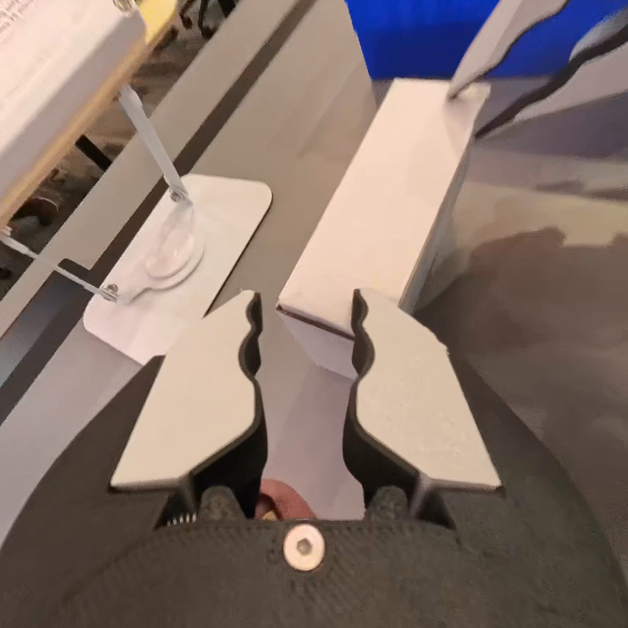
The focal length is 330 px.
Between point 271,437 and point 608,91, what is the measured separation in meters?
0.266

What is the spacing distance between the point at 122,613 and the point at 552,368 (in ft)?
0.772

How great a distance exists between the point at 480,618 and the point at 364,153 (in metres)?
0.182

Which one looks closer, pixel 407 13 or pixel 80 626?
pixel 80 626

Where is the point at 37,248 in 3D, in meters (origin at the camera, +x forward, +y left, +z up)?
(1.870, 1.606, 0.379)

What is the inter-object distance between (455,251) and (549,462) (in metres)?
0.217

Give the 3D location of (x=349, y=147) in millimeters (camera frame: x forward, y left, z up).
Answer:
(347, -36, 174)

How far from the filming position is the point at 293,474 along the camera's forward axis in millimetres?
227

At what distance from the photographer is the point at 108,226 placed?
17.41 inches

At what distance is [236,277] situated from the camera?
1.063 feet

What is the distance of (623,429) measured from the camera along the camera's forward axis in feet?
0.594

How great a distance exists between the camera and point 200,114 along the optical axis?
0.484m

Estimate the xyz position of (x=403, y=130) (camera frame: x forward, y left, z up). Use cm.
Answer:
(17.5, -4.6, 9.6)

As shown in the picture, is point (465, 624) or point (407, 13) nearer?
point (465, 624)

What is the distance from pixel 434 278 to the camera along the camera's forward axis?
25.4 cm

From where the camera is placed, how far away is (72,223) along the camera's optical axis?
18.87 inches

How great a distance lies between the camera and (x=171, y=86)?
2.206 metres

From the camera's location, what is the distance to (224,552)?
1.87 inches

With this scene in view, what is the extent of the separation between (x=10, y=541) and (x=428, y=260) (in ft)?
0.659

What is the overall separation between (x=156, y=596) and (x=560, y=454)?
21.7 cm
